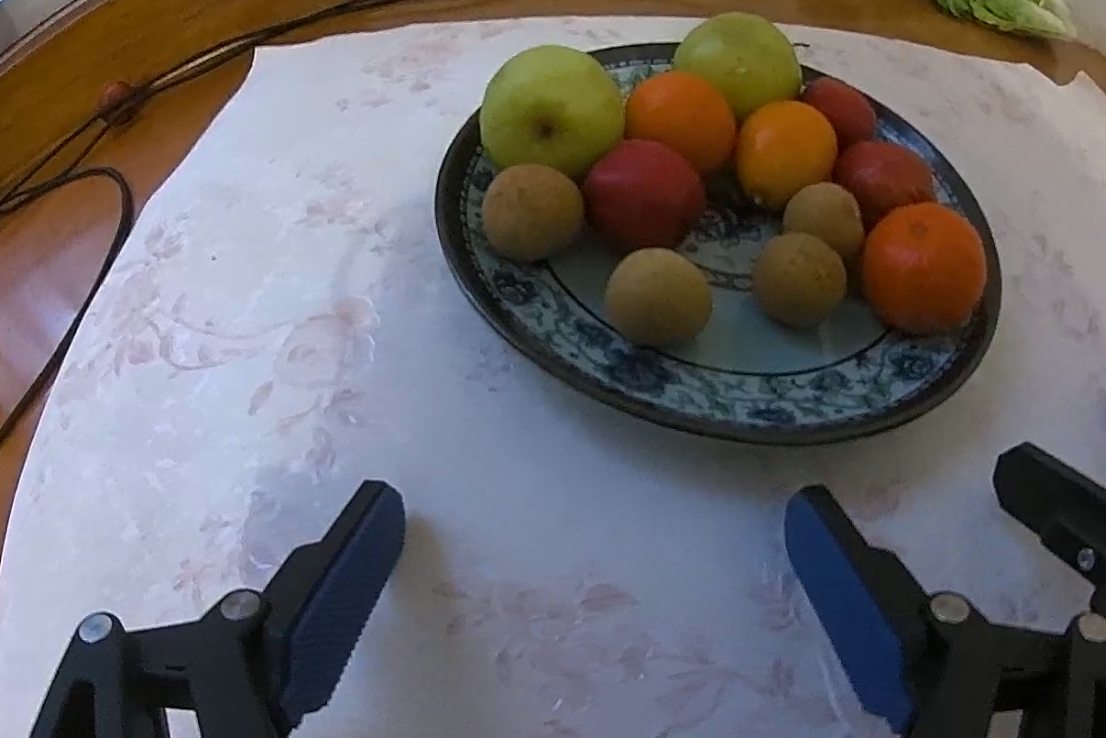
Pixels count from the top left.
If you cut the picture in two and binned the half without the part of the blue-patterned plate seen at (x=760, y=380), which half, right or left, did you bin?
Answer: left
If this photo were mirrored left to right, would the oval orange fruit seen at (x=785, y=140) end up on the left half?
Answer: yes
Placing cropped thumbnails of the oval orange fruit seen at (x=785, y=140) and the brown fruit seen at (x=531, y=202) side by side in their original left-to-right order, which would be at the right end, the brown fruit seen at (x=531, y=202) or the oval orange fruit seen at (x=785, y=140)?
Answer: the oval orange fruit
